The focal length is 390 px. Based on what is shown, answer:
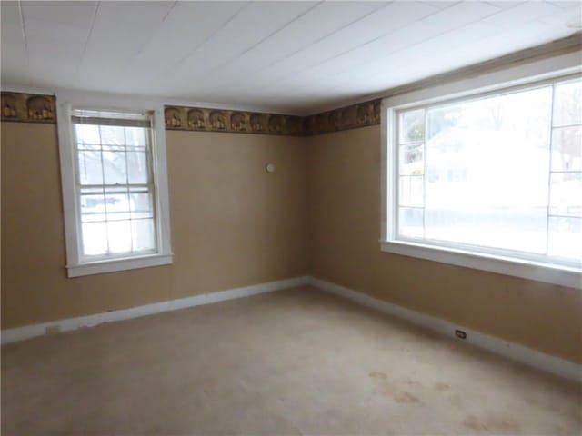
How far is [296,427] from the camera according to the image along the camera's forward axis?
86.7 inches

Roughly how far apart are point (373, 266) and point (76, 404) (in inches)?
112

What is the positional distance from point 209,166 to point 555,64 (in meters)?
3.19

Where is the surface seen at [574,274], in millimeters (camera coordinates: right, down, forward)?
(1842, 369, 2559)

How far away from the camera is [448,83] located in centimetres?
323

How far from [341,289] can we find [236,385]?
2.20 meters

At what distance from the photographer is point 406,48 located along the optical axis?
8.35 ft

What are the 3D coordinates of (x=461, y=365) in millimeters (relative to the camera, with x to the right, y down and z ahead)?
(1240, 1075, 2863)

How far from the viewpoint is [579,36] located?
2.40 m

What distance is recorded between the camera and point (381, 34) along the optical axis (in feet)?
7.47

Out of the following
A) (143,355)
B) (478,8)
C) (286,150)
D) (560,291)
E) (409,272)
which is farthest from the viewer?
(286,150)

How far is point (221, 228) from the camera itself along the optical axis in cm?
447

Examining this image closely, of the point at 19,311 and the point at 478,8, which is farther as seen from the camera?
the point at 19,311

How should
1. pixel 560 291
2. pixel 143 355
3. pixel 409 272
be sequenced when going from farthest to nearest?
pixel 409 272
pixel 143 355
pixel 560 291

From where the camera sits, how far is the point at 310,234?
16.8 feet

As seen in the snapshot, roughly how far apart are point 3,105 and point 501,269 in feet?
14.0

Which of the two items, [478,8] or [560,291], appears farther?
[560,291]

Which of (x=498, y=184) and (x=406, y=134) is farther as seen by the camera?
(x=406, y=134)

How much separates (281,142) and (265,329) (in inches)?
89.8

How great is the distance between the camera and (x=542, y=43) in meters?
2.53

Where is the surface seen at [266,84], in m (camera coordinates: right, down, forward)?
(-0.21, -1.17, 3.46)

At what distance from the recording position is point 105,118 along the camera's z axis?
12.6 feet

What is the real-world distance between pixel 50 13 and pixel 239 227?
9.66 ft
